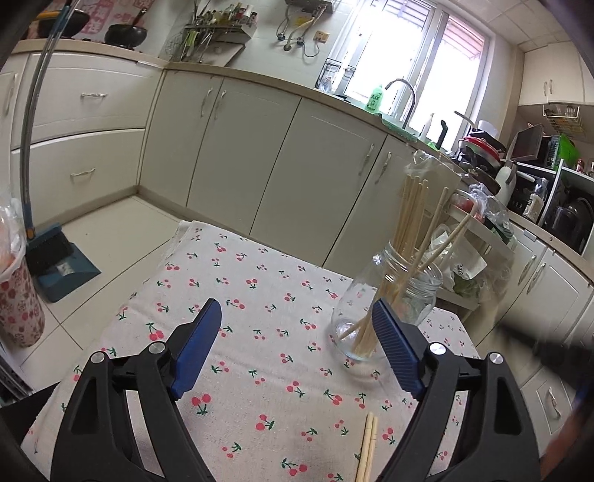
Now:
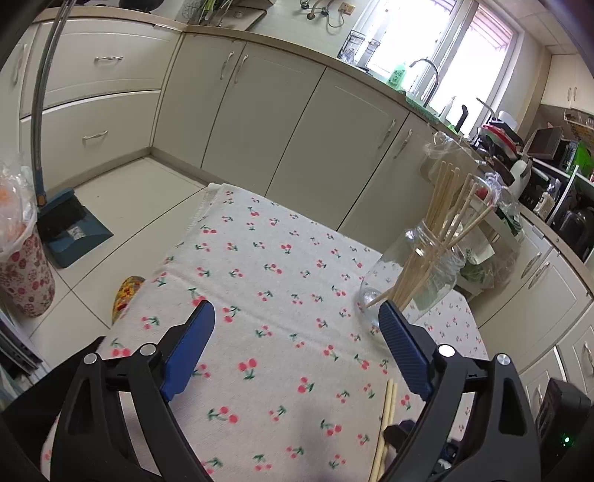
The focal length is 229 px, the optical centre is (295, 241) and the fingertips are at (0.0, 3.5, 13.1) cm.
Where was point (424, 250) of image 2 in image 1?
[394, 275]
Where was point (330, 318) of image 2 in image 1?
[296, 353]
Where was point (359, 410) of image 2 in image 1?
[330, 448]
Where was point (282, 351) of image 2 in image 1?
[240, 387]
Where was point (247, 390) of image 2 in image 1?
[200, 424]
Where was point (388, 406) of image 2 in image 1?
[367, 442]
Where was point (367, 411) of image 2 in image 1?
[340, 449]
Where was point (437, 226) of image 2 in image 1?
[407, 247]
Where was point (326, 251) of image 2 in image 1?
[296, 284]
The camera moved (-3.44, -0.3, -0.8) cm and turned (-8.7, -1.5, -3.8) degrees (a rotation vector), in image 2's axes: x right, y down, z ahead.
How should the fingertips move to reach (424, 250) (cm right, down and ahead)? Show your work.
Same point in image 1: (394, 275)
Lens distortion: too large to triangulate
Depth by eye ~ 18.8 cm
Right of the camera ~ 12.0 cm
Down from the camera ~ 0.9 cm
Offset = (right, down, depth) - fingertips = (12.0, 0.9, 18.8) - (0.0, 3.5, 13.1) = (12.0, -2.6, 5.7) cm
Between the fingers? no
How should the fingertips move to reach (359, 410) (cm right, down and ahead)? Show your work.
Same point in image 1: (330, 448)
Lens distortion: too large to triangulate
Depth by eye ~ 14.8 cm
Right of the camera ~ 5.4 cm
Down from the camera ~ 14.2 cm
Offset = (right, down, depth) - fingertips = (5.4, 14.2, 14.8) - (0.0, 3.5, 13.1) = (5.4, 10.7, 1.7) cm
Between the fingers? no
